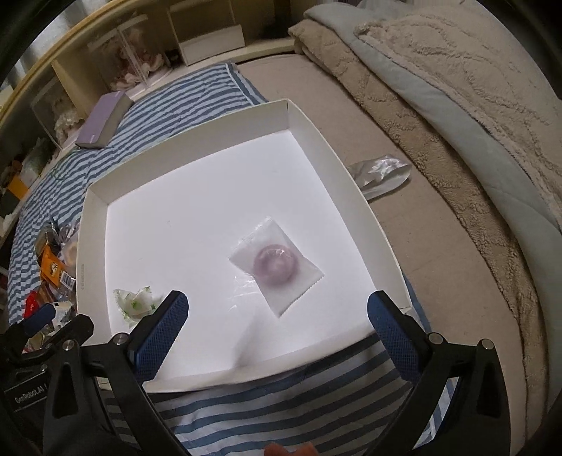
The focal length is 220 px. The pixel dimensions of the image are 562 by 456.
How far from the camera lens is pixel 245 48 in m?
0.43

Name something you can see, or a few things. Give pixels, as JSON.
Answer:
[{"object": "purple ring", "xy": [278, 265]}]

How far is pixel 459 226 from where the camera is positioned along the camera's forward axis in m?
0.22

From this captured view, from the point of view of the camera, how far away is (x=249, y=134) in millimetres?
268

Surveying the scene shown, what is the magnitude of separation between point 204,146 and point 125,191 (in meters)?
0.14

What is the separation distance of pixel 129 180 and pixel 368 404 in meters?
0.39

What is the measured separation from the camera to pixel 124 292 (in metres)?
0.18

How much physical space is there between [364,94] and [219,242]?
0.32 meters

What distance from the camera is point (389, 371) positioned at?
0.15m

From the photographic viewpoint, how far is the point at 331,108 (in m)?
0.32

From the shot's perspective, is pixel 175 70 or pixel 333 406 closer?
pixel 333 406

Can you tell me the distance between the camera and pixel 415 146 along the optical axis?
25.1cm

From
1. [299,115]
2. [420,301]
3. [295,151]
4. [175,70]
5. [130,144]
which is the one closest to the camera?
[420,301]

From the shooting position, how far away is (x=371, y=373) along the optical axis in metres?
0.15

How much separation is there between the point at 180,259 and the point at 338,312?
0.549 ft

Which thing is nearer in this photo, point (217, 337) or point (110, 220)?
point (217, 337)

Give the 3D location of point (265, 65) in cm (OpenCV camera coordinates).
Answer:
(-3.0, -39.0, 40.0)

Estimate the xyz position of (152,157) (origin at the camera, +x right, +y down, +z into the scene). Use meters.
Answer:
(-0.166, -0.097, 0.241)
